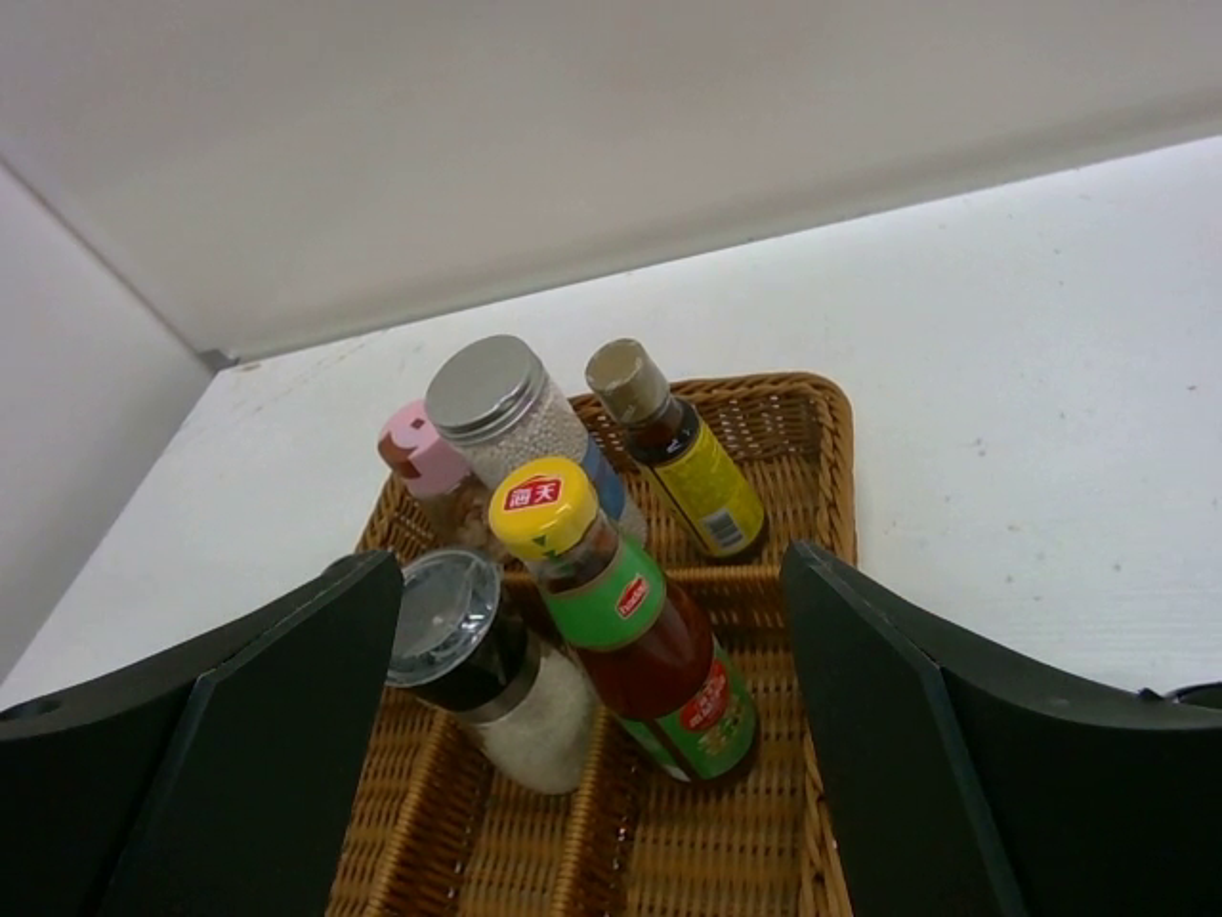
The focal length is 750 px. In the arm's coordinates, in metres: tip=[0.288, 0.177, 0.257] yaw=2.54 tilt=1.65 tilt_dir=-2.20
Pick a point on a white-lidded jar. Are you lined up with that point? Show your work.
White-lidded jar: pixel (493, 402)
Going straight down, the gripper lands at: (800, 844)
Offset right in the image ~ -0.083 m
Offset up in the image ~ 0.165 m
Image right, in the arm's axes = (cos(yaw), sin(yaw)) = (cos(2.54), sin(2.54)) = (-0.824, 0.566)
Image up, in the arm's axes = (-sin(yaw), cos(yaw)) = (-0.566, -0.824)
Move = offset right * image right + offset up * image up = -0.083 * (-0.824, 0.566) + 0.165 * (-0.566, -0.824) = (-0.025, -0.183) m
Goal = tip + move = (0.288, 0.177) + (-0.025, -0.183) = (0.263, -0.006) m
Distance to move = sqrt((-0.025)**2 + (-0.183)**2) = 0.185 m
Lined up (within 0.02 m)? 0.185 >= 0.02, so no
